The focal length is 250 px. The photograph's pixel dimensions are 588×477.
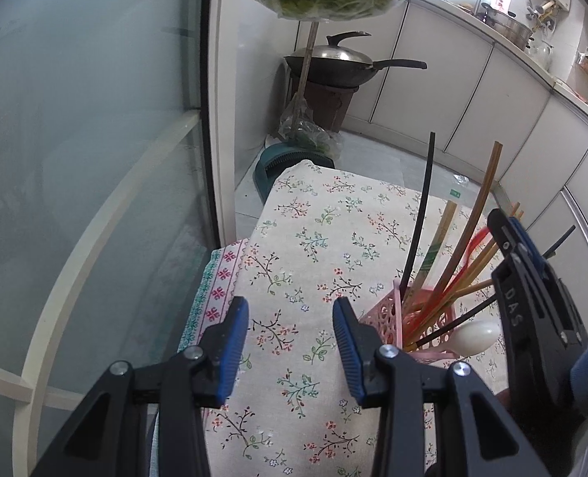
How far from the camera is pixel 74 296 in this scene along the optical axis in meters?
0.097

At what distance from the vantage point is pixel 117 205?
0.444 ft

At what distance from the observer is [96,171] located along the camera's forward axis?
11.5 centimetres

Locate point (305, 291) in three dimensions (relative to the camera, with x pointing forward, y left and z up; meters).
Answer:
(0.316, -0.015, -0.067)

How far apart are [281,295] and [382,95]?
100.8cm

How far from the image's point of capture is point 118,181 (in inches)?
5.57

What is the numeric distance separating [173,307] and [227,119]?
9.57 inches

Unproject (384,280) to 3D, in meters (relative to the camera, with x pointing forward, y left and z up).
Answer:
(0.338, -0.128, -0.059)

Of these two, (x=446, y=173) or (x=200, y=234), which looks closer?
(x=200, y=234)

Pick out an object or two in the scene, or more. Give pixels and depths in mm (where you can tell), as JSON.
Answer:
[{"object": "floral tablecloth", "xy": [301, 253], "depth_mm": 347}, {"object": "white spoon", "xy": [476, 337], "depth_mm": 176}, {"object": "wok", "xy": [334, 66], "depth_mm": 632}, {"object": "glass door", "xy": [94, 187]}, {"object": "red plastic utensil", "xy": [472, 245], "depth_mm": 179}, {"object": "pink perforated utensil basket", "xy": [383, 315], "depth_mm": 234}]

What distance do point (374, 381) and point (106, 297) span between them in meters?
0.182

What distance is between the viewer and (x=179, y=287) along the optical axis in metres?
0.306

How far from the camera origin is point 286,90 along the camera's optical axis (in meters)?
0.952

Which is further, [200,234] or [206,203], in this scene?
[200,234]

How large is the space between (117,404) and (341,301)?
0.319 ft

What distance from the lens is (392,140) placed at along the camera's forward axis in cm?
108.8

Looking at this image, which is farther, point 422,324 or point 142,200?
point 422,324

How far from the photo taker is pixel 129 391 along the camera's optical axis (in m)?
0.054
